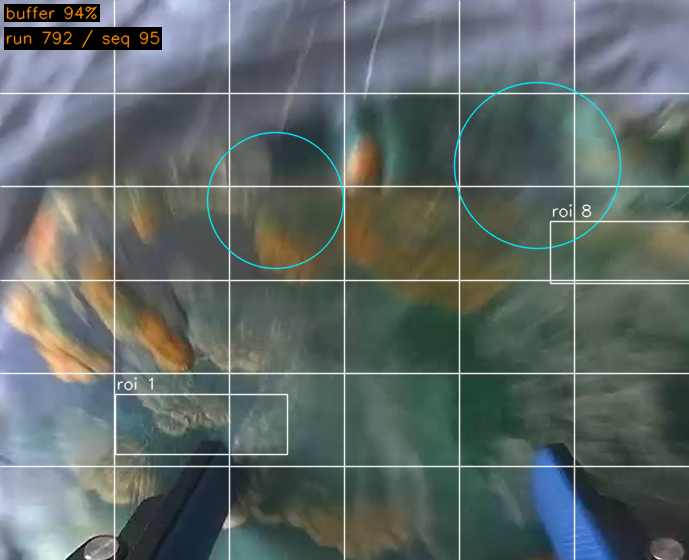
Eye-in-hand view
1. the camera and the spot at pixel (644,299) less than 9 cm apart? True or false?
false
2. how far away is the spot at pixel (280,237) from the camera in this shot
Estimated at 18.7 cm.
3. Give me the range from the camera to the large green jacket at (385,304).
Maybe 17.1 cm.
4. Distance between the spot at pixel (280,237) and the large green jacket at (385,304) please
Roughly 4.8 cm in a straight line.
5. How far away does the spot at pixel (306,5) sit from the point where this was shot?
Estimated at 42.3 cm.
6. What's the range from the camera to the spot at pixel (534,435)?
Roughly 14.8 cm.
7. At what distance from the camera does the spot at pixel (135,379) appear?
Its depth is about 15.3 cm.
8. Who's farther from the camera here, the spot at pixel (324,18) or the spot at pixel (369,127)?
The spot at pixel (324,18), I'd say.
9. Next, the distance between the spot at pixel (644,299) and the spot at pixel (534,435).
Just about 7.7 cm.
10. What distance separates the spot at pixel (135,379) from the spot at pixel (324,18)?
About 35.8 cm apart.
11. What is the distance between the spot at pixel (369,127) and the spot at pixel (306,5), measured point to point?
The distance is about 27.3 cm.
